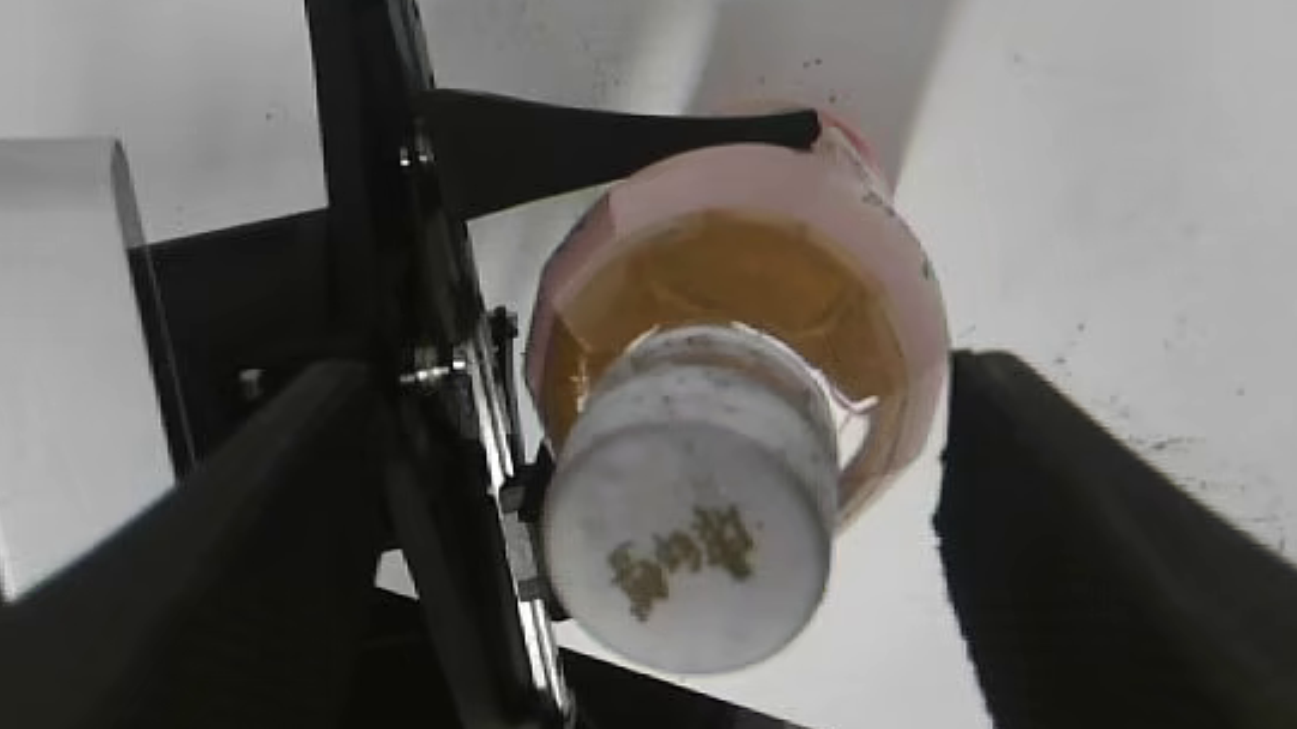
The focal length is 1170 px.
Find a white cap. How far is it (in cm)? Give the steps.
Position in the image: (686, 531)
Endpoints: (674, 669), (704, 366)
Apparent span = sqrt((704 - 674)^2 + (669 - 366)^2) = 304 px
True span: about 3.1 cm
Distance from the camera = focal length * true span / apparent span = 1170 * 3.1 / 304 = 11.9 cm
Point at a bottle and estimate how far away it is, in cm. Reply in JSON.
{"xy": [734, 360], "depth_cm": 12.5}
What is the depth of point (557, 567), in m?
0.12
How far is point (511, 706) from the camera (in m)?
0.23
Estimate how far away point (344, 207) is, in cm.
20.9
